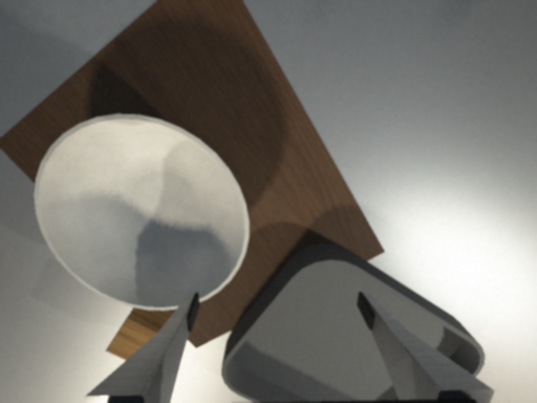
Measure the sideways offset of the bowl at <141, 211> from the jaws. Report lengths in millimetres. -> 117 millimetres left.
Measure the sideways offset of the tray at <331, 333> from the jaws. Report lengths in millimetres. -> 66 millimetres right.
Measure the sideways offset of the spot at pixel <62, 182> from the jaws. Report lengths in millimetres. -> 158 millimetres left.
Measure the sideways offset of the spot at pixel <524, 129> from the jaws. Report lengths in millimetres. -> 204 millimetres right.
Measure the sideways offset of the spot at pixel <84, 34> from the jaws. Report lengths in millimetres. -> 137 millimetres left.
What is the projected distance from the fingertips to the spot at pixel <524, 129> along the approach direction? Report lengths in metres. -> Approximately 0.100 metres.
